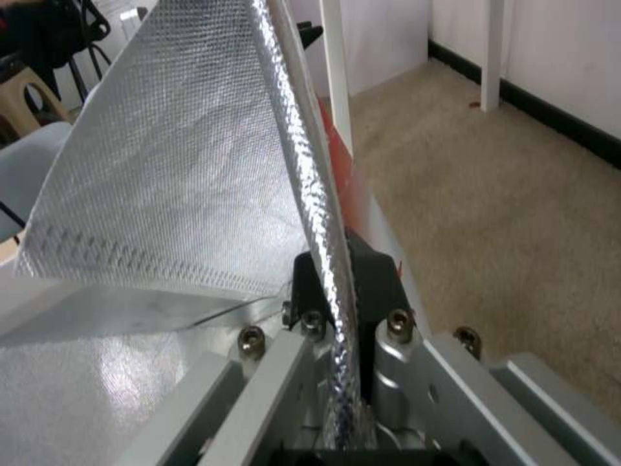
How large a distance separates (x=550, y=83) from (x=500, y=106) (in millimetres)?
163

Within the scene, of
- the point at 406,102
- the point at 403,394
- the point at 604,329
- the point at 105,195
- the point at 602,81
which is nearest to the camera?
the point at 403,394

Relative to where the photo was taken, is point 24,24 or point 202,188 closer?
point 202,188

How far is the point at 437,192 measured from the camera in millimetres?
904

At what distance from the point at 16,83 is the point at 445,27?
5.910ft

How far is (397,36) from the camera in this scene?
53.40 inches

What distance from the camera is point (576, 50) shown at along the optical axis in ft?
2.632

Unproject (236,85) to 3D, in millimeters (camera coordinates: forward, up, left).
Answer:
(146, 52, 35)

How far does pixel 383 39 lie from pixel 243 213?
1370mm

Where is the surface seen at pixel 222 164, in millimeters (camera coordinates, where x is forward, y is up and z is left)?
(161, 27, 46)

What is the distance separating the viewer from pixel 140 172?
148mm

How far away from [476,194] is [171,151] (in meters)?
0.879

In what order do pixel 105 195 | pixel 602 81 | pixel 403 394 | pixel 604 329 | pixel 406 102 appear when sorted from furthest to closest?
pixel 406 102, pixel 602 81, pixel 604 329, pixel 105 195, pixel 403 394

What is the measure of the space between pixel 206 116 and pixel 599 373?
0.686 meters

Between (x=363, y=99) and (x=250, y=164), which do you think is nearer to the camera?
(x=250, y=164)

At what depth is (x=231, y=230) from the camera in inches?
6.92

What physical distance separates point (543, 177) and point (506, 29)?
414 mm

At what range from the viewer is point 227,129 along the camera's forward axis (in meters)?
0.154

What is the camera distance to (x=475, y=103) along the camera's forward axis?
1107mm

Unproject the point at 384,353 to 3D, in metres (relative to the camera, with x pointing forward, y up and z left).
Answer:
(0.092, -0.026, -0.021)

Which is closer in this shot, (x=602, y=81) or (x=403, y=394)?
(x=403, y=394)

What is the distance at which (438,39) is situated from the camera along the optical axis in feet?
4.491

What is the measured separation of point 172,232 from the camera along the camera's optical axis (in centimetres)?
16.5
